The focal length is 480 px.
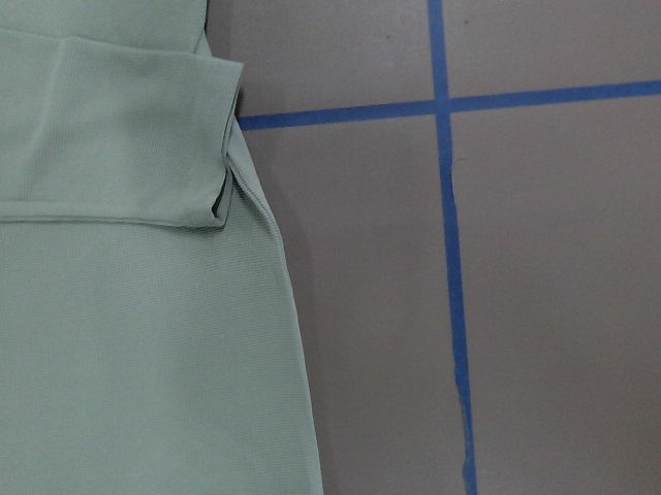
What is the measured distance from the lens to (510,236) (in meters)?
0.331

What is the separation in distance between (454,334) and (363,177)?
0.127m

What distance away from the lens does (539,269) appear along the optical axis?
0.330 metres

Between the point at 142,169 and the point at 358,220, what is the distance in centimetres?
15.9

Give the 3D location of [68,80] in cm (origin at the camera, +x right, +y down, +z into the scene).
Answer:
(-19.0, -11.9, 34.4)

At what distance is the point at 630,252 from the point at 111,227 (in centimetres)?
36.5

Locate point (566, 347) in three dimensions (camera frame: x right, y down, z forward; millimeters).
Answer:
(162, 70, 330)

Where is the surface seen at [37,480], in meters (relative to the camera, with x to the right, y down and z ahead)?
(-0.214, 0.171, 0.346)

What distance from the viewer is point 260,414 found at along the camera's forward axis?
1.112 feet

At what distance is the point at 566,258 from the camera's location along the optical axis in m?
0.329

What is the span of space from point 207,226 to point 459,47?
216 mm

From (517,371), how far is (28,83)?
0.406 metres

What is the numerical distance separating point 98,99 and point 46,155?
5.5cm

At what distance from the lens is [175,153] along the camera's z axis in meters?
0.342

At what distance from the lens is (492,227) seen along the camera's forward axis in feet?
1.087

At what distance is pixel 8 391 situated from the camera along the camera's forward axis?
1.140 feet

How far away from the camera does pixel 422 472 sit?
33.5 cm

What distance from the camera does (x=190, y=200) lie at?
1.117 feet
